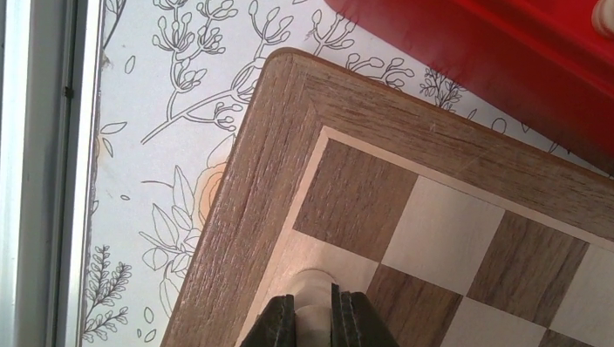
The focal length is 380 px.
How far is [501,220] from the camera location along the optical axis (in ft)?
0.382

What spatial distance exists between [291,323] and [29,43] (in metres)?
0.139

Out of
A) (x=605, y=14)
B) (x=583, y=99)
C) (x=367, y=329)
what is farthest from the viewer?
(x=605, y=14)

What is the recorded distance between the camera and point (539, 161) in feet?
0.376

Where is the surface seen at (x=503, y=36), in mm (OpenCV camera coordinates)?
(49, -34, 94)

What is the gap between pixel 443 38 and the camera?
11.2 cm

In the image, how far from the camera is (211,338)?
12.2 cm

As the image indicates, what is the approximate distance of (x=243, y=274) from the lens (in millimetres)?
120

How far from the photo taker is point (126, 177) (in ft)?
0.468

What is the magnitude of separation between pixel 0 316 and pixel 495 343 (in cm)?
18.4

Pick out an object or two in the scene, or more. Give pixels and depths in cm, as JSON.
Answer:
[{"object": "board", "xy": [265, 174], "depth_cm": 11.7}, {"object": "red tray", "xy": [500, 53], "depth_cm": 10.2}]

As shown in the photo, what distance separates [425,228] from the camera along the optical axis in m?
0.117

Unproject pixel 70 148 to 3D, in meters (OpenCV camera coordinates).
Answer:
(-0.092, -0.010, 0.145)

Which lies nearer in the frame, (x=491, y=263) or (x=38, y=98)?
(x=491, y=263)

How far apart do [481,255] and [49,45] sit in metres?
0.169

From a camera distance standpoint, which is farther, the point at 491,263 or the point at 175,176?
the point at 175,176

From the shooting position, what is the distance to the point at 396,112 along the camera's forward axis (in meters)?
0.115

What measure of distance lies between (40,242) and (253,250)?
93mm
